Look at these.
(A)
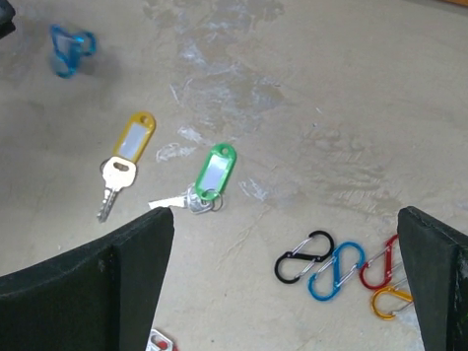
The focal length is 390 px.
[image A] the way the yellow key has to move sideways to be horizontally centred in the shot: right.
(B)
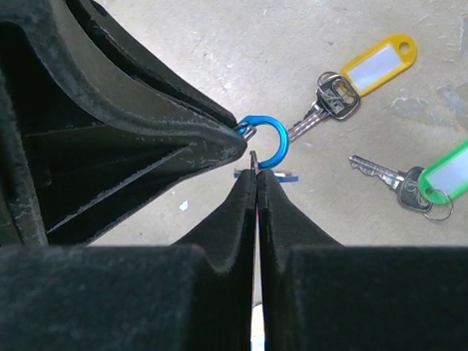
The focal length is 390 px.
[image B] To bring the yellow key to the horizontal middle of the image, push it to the left.
